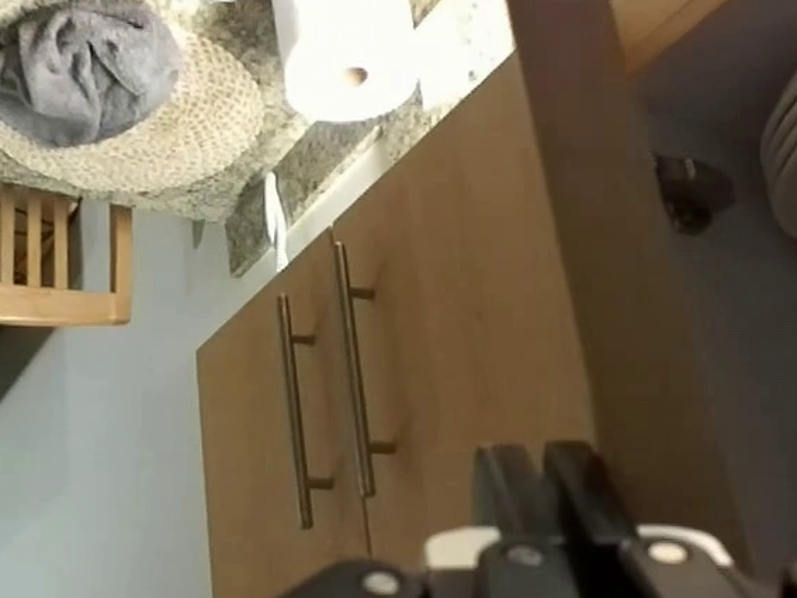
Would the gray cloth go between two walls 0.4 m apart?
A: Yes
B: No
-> A
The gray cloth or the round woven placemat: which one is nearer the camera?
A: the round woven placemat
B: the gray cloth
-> B
